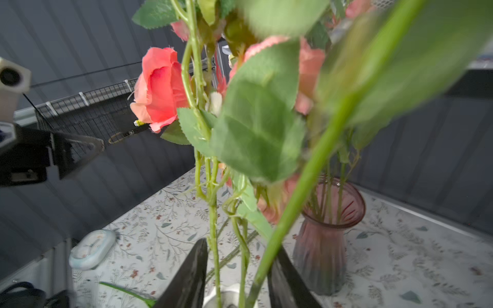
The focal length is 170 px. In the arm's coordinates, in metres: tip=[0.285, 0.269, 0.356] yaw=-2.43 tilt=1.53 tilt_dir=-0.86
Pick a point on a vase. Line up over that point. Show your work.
Vase: pixel (319, 253)
Going straight down, the gripper lands: below the picture
Offset right in the picture ≈ 0.109 m
Offset up in the picture ≈ 0.113 m
Picture right, in the arm's axes = (cos(yaw), sin(yaw)) = (cos(-2.43), sin(-2.43)) = (-0.757, -0.653)
Picture up, in the arm's axes = (-sin(yaw), cos(yaw)) = (0.653, -0.757)
Move = offset right × picture right + offset up × picture up = 0.109 × (-0.757, -0.653) + 0.113 × (0.653, -0.757) = (-0.009, -0.157) m
New position = tip + move = (0.285, 0.269) + (-0.009, -0.157) = (0.276, 0.112) m
Length of the move = √((-0.009)² + (-0.157)²) = 0.157 m
Lined up before the move (within 0.02 m)? 0.157 ≥ 0.02, so no
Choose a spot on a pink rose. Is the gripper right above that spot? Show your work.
Pink rose: pixel (160, 95)
Going straight down, the gripper lands: below the picture
Offset right in the picture ≈ -0.056 m
Offset up in the picture ≈ 0.099 m
Picture right, in the arm's axes = (cos(yaw), sin(yaw)) = (cos(-2.43), sin(-2.43)) = (-0.757, -0.653)
Picture up, in the arm's axes = (-sin(yaw), cos(yaw)) = (0.653, -0.757)
Move = offset right × picture right + offset up × picture up = -0.056 × (-0.757, -0.653) + 0.099 × (0.653, -0.757) = (0.107, -0.038) m
New position = tip + move = (0.285, 0.269) + (0.107, -0.038) = (0.392, 0.231) m
Length of the move = √(0.107² + (-0.038)²) = 0.114 m
Lined up (within 0.02 m)? 0.114 ≥ 0.02, so no
